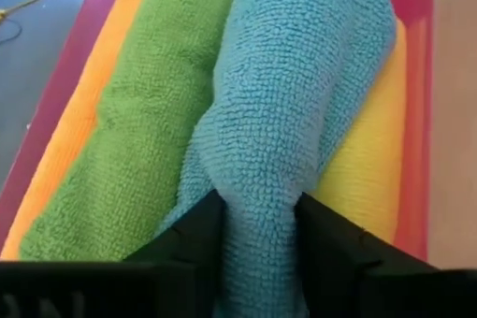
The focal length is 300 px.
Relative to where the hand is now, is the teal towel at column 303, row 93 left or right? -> Right.
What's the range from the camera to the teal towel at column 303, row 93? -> About 9.7cm.
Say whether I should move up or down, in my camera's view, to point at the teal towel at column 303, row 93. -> Up.
